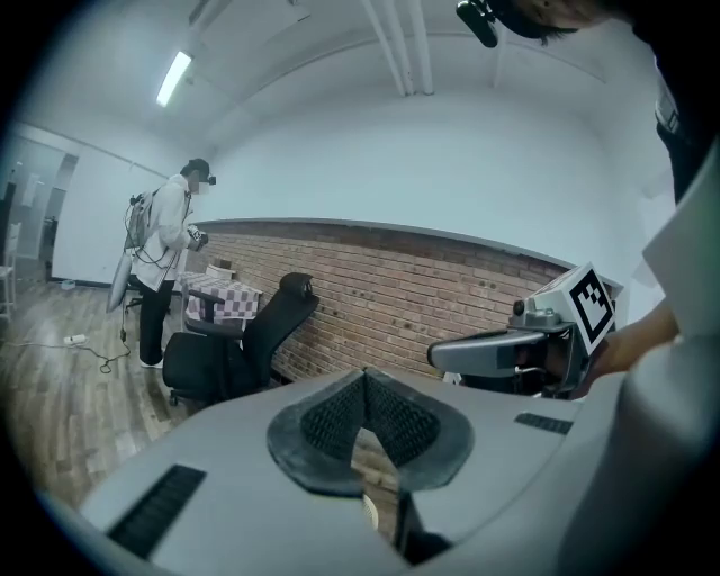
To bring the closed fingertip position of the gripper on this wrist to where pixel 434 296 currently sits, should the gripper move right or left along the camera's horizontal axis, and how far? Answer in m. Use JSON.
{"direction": "right", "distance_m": 0.438}

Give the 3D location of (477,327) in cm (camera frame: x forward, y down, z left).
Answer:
(88.3, 25.5, -68.8)

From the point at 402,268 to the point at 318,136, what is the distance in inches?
57.79

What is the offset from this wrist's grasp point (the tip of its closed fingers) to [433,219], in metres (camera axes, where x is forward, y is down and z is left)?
(0.788, -0.427, -0.404)

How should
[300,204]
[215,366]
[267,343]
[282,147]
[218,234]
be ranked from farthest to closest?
1. [218,234]
2. [282,147]
3. [300,204]
4. [267,343]
5. [215,366]

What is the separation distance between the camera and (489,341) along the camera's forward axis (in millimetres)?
121

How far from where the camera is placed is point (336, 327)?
3.899 ft

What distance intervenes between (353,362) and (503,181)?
1.525 meters

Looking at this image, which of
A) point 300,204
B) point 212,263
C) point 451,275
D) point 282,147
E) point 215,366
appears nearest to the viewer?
point 215,366

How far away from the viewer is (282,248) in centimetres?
144.3

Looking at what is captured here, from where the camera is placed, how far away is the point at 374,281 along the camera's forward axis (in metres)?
1.127

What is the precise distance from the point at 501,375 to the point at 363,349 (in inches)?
41.95

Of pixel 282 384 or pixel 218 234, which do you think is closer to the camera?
pixel 282 384

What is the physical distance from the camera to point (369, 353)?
42.97 inches

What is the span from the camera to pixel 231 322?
122.7 centimetres

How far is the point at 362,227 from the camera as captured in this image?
46.88 inches

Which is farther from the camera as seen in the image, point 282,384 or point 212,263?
point 212,263

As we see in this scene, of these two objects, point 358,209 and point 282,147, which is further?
point 282,147

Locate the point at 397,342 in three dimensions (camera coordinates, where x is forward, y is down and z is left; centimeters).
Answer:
(103.8, 36.5, -23.0)

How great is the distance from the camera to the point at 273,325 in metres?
0.954

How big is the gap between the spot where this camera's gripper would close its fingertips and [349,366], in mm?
1149

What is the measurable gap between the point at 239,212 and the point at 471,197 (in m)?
2.173

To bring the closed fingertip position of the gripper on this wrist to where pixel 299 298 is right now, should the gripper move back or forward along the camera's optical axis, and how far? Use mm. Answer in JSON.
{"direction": "forward", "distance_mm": 897}

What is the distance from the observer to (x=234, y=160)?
6.141 feet

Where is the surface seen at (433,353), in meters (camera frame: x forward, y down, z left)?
(0.149, 0.066, -0.069)

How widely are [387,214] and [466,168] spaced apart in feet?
1.956

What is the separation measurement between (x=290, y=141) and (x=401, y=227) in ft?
5.266
